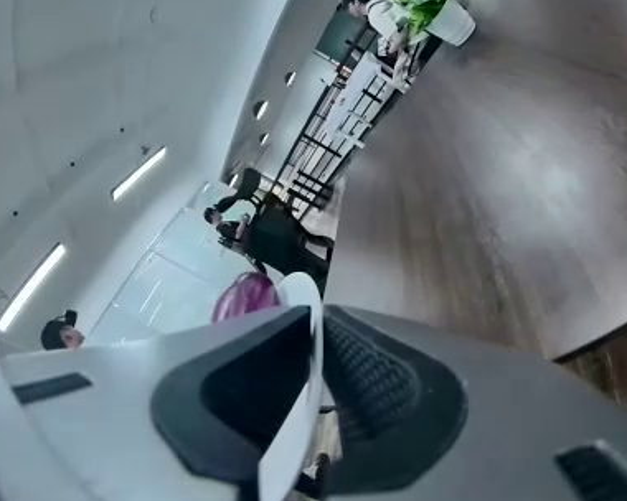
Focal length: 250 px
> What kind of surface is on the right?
A brown wood-grain tabletop
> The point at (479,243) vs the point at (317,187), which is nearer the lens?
point at (479,243)
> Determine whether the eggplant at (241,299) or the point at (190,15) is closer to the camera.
eggplant at (241,299)
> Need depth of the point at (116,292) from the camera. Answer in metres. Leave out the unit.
3.57
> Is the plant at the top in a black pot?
No, the pot is white.
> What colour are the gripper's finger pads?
The finger pads are black.
